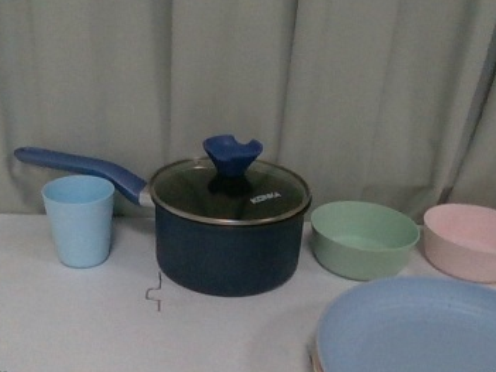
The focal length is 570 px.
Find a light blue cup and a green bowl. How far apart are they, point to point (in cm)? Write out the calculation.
Light blue cup: pixel (79, 198), depth ≈ 62.9 cm
Green bowl: pixel (372, 227), depth ≈ 67.1 cm
Offset in the image plane ≈ 34.2 cm
Depth offset = 67.1 - 62.9 = 4.2 cm
Distance = √(offset in the image plane² + depth offset²) = √(34.2² + 4.2²) = 34.5 cm
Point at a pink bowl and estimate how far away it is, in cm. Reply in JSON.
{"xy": [469, 252], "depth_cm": 60.1}
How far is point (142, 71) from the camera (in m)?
0.607
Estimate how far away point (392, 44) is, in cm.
59.5
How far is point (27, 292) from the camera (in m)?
0.578
